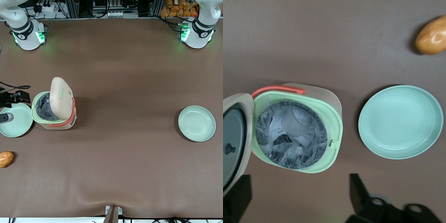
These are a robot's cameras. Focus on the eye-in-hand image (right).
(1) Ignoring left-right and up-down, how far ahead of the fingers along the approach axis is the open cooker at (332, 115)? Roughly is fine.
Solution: ~17 centimeters
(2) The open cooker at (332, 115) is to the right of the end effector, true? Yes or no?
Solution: Yes
